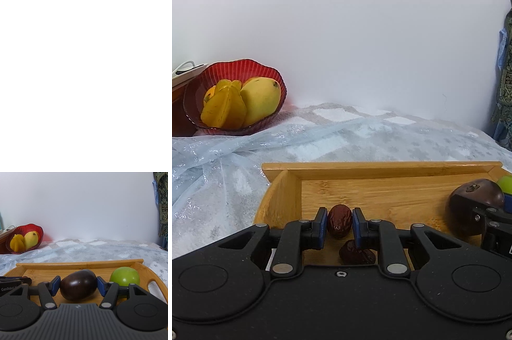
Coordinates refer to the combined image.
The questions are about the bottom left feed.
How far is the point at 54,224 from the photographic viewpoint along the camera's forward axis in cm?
53.5

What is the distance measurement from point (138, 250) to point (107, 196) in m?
0.324

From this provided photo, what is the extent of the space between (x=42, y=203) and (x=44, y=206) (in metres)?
0.020

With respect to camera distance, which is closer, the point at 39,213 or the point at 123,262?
the point at 123,262

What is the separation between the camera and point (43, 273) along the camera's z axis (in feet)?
0.777

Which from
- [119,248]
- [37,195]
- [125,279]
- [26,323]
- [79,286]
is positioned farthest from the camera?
[37,195]

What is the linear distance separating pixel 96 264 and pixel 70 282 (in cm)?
13.1

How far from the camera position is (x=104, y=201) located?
0.455 meters

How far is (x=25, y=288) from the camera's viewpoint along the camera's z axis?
0.074m

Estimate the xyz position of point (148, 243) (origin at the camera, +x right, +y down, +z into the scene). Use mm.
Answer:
(359, -66, 447)

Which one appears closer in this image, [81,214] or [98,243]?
[98,243]

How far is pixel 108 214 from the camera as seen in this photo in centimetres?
48.9

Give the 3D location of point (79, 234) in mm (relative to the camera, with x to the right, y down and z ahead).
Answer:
(-26, -128, 557)

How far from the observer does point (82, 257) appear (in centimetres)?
32.5

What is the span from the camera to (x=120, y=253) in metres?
0.331

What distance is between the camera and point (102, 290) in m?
0.107

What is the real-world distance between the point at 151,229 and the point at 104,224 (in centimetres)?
32.6

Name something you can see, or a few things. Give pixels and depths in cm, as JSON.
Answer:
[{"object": "wooden tray", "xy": [80, 265], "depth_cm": 24.2}, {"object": "dark purple fruit", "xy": [78, 286], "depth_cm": 11.5}]
